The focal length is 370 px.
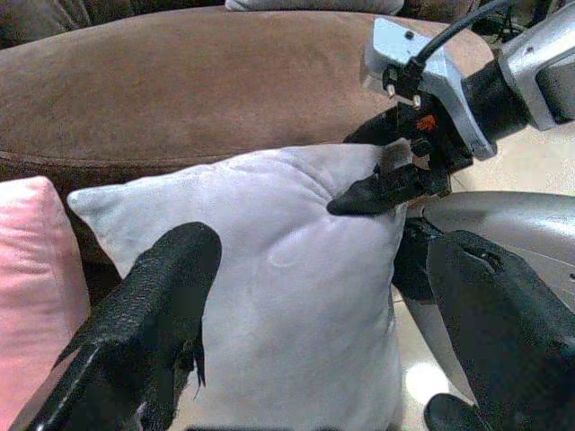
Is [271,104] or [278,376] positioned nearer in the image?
[278,376]

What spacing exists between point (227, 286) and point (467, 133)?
0.617ft

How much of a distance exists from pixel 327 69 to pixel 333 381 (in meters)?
0.300

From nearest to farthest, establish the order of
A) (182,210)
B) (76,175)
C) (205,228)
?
(205,228) < (182,210) < (76,175)

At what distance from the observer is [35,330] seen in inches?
13.38

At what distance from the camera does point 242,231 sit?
254 mm

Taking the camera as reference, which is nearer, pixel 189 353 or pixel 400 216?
pixel 189 353

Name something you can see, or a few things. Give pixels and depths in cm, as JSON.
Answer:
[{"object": "pillow", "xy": [287, 296], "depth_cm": 26.2}]

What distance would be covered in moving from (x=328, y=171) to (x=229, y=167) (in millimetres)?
73

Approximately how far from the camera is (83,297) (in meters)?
0.369

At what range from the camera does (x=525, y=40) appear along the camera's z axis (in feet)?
0.693

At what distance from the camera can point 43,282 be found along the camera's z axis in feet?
1.082

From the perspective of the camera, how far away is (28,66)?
1.235 ft

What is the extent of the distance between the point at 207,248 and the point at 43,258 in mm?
305

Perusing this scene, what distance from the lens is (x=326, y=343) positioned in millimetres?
284

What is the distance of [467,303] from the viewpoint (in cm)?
8.3

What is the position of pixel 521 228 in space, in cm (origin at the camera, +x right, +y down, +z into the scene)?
(17.2, 0.9, 27.4)

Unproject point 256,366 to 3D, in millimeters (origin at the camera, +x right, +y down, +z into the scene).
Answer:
(-27, 115, 279)
